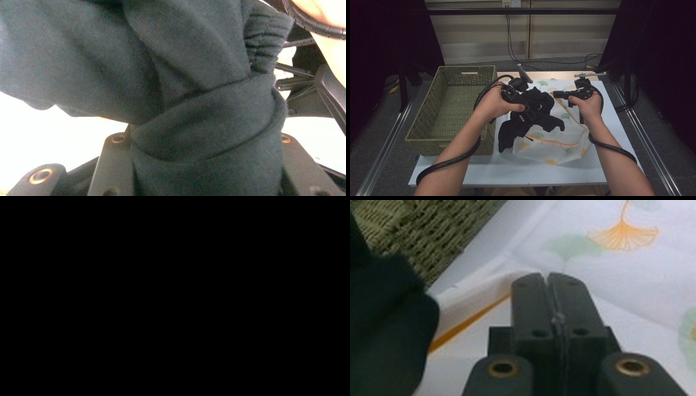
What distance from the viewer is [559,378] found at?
0.278 ft

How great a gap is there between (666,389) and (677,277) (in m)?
0.22

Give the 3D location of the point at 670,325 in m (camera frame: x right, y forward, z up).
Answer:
(0.095, 0.253, -0.018)

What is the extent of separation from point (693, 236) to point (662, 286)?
48 millimetres

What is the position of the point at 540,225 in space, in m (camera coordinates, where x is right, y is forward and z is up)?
(0.015, 0.353, 0.066)

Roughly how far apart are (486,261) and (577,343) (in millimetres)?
277

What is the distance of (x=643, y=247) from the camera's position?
0.30 meters

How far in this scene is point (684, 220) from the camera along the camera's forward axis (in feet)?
0.97

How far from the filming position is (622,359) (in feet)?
0.25

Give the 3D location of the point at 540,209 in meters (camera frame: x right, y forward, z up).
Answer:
(0.016, 0.366, 0.084)

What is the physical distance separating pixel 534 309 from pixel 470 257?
27.7 centimetres

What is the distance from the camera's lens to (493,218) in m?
0.39

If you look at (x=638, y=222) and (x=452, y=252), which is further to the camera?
(x=452, y=252)

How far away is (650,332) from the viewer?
10.05 inches

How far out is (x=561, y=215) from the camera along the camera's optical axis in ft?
1.15

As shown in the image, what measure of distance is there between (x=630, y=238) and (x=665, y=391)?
25.5 centimetres

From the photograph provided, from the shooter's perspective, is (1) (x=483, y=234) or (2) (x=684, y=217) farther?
(1) (x=483, y=234)

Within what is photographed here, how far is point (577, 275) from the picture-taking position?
0.30 meters

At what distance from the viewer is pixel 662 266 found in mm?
281

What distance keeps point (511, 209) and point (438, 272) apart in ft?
0.32
